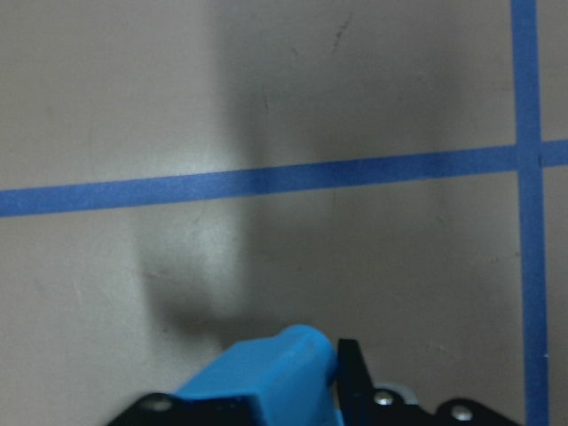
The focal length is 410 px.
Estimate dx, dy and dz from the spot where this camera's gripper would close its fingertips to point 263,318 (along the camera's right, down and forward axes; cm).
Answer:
(-2.2, -1.7, 0.1)

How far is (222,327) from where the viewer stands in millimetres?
161

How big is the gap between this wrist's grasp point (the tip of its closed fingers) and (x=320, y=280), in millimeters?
32

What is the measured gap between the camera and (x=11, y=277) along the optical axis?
0.512ft

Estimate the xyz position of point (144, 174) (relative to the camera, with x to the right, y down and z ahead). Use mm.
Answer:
(-53, -15, 155)

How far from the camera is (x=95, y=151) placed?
0.153 meters

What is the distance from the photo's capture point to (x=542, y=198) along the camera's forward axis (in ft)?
0.531

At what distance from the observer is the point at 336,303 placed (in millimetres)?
162

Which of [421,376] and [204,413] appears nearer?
[204,413]

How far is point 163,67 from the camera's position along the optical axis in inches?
5.98

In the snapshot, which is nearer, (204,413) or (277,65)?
(204,413)

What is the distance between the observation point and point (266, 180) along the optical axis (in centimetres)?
15.7

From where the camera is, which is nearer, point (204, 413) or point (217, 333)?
point (204, 413)

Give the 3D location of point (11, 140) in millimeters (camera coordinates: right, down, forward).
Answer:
(-102, -27, 152)

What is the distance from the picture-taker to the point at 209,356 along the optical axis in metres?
0.162

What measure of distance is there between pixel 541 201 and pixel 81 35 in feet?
0.610

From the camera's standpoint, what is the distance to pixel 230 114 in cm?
15.4

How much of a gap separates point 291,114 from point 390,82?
0.039m

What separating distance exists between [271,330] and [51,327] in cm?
8.4

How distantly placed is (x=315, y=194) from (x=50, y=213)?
0.100 metres

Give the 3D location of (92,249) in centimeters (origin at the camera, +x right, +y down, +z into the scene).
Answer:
(-7.4, 1.3, 15.6)

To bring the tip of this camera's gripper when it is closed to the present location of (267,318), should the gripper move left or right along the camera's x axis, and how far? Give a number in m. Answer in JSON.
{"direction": "left", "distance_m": 0.020}

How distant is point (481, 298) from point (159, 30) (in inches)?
6.34
